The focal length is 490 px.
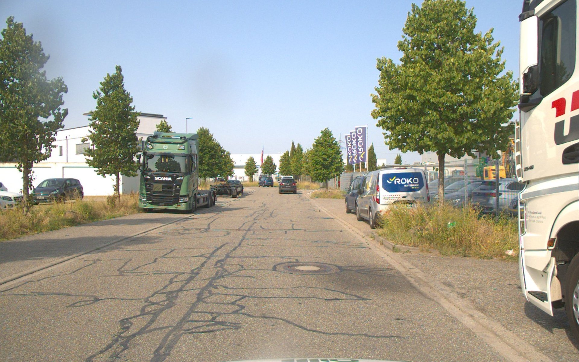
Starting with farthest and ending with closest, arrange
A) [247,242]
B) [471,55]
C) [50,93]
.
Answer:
1. [50,93]
2. [247,242]
3. [471,55]

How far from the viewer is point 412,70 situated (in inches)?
455

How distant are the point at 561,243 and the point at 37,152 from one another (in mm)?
14369

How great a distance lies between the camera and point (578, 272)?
427 centimetres

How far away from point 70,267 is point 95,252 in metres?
1.90

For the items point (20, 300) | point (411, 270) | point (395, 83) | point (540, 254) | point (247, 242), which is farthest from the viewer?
point (247, 242)

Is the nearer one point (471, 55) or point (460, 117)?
point (471, 55)

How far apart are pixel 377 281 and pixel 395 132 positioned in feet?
14.8

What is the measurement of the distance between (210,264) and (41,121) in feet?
29.7

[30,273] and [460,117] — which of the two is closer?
[30,273]

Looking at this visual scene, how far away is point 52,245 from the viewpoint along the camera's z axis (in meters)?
11.5

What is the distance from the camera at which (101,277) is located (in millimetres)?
7810

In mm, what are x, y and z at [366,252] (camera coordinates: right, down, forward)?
(1550, 1515, 10378)

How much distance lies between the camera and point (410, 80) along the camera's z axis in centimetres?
1038

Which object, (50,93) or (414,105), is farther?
(50,93)

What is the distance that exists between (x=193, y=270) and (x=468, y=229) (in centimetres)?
533

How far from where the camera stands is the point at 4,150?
48.7 feet

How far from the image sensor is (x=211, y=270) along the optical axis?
327 inches

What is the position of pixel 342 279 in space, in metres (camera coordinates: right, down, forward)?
(0.75, 1.51, 7.62)

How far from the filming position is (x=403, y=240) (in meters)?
10.5

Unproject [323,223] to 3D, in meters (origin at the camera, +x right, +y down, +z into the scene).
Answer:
(1.05, 1.56, 17.50)

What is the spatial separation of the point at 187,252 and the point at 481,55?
23.0ft

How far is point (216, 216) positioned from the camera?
2177 centimetres
